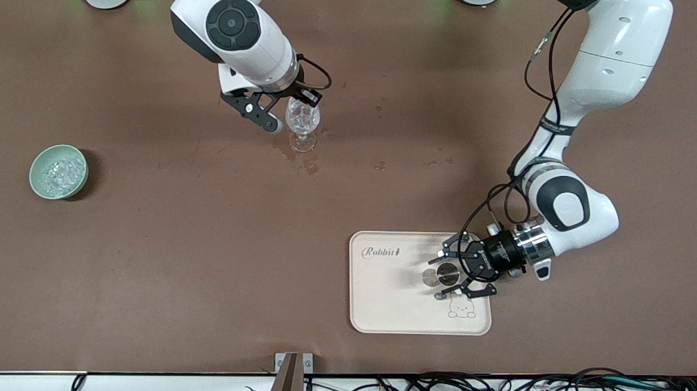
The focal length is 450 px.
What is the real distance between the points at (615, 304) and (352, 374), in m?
0.596
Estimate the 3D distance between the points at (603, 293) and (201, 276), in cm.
89.5
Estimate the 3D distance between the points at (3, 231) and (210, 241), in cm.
49.6
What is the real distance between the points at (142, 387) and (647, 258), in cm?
115.2
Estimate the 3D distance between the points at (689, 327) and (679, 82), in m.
0.614
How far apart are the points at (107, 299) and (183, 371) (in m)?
0.232
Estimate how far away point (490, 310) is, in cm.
98.5
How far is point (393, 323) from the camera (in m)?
0.985
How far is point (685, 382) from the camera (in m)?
0.925
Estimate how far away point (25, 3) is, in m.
1.316
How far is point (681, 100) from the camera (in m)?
1.163
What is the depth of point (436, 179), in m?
1.102
